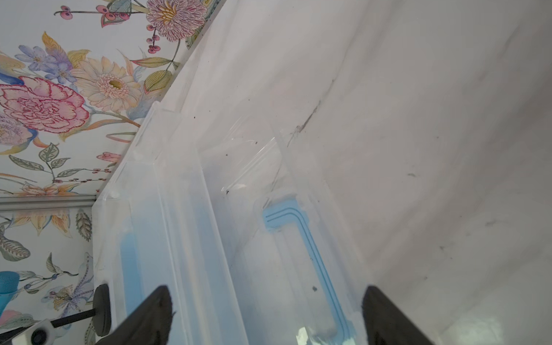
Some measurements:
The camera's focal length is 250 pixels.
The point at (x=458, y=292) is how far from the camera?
About 15.3 cm.

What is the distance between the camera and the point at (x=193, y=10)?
About 36.5 cm.

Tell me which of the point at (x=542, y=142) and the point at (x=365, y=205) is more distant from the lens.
The point at (x=365, y=205).

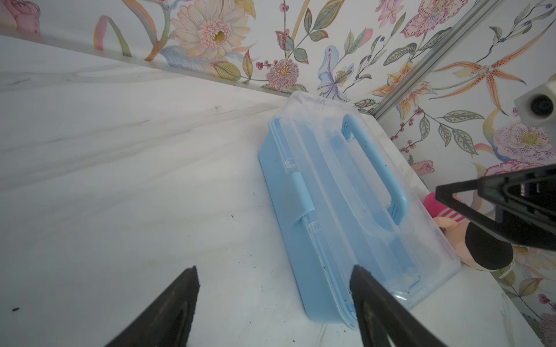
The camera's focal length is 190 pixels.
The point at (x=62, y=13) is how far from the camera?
About 29.3 cm.

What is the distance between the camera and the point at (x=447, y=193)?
About 20.9 cm.

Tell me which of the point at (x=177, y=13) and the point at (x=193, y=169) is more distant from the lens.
The point at (x=177, y=13).

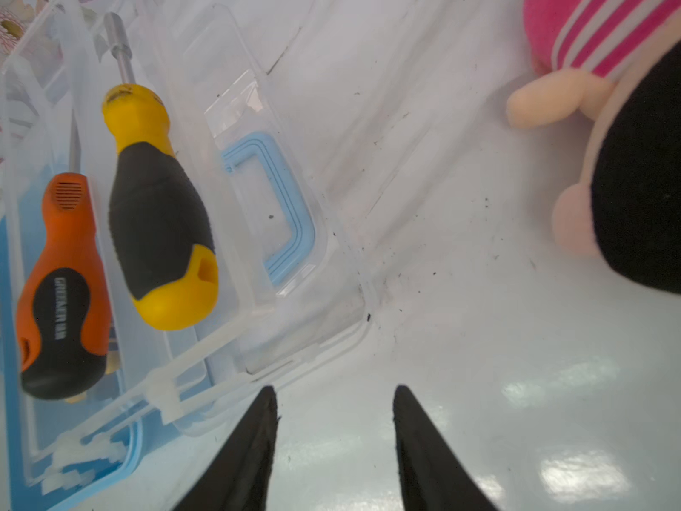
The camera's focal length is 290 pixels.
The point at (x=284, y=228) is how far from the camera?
About 23.6 cm.

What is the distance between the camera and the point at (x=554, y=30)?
About 14.1 cm.

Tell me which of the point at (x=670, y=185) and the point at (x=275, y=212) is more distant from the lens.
The point at (x=275, y=212).

